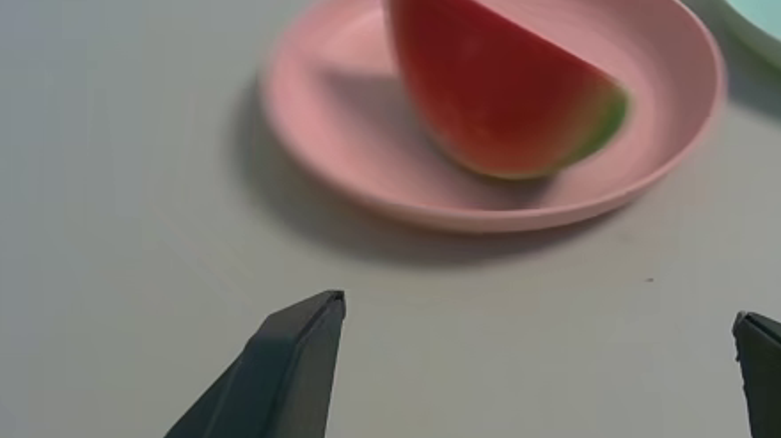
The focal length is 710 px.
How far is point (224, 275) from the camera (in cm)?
26.3
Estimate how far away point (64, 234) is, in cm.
28.4
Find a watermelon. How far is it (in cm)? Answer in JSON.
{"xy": [515, 109], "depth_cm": 24.5}
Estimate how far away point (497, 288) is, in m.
0.251
